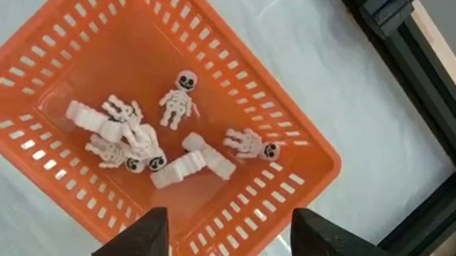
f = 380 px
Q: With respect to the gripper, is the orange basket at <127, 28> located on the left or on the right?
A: left
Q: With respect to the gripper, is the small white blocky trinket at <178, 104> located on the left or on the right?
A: left
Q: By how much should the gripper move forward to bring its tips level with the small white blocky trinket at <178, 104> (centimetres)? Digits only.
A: 12.0
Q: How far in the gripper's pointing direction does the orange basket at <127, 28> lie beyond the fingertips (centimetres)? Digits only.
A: 13.4
